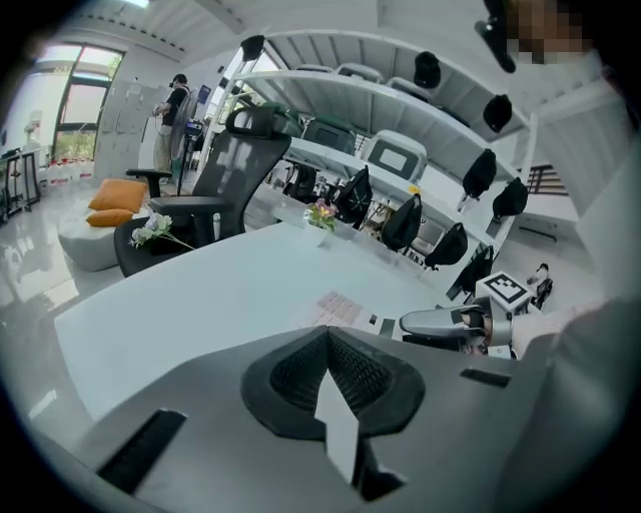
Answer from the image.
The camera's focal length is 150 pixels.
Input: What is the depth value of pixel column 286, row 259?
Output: roughly 13.7 in
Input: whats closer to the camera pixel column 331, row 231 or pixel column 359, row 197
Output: pixel column 331, row 231
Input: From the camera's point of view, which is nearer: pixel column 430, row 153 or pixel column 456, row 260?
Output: pixel column 456, row 260
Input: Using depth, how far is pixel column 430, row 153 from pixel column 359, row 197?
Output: roughly 33.3 in
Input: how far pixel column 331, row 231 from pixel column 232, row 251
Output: roughly 11.7 in
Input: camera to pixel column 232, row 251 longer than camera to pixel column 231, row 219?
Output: no
